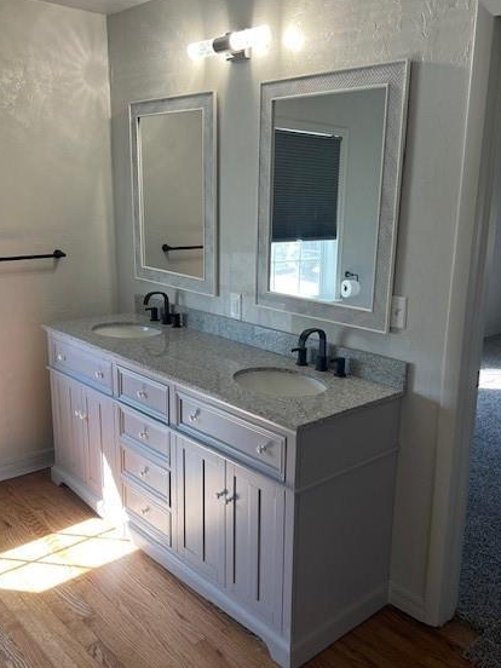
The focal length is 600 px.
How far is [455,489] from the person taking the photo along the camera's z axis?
207cm

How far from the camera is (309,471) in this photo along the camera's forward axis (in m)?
1.85

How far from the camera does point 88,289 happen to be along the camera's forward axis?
3.39 meters

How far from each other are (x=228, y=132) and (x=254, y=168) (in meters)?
0.24

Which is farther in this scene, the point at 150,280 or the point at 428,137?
the point at 150,280

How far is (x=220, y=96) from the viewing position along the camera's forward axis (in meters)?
2.61

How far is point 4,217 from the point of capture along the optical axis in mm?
3008

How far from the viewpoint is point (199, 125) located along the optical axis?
8.94 ft

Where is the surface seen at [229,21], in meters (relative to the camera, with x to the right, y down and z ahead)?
(-0.09, -1.31, 2.52)

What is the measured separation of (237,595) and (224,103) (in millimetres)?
1978

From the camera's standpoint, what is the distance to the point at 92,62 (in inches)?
125

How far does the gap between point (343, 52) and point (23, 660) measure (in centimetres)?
234

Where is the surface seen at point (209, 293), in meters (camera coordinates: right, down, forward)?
(-0.19, -0.19, 2.84)

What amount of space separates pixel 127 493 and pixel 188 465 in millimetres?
546

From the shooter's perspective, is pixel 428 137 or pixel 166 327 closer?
pixel 428 137

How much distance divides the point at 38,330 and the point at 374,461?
6.60 feet

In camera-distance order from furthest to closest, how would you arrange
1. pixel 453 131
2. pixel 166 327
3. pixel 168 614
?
1. pixel 166 327
2. pixel 168 614
3. pixel 453 131

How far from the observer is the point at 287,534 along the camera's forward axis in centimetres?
187

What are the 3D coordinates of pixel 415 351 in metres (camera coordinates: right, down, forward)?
(0.57, 0.06, 2.06)

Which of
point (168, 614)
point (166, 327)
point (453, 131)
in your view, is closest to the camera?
point (453, 131)

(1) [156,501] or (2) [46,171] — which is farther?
(2) [46,171]

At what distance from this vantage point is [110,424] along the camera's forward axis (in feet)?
8.74

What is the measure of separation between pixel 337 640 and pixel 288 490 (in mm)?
669
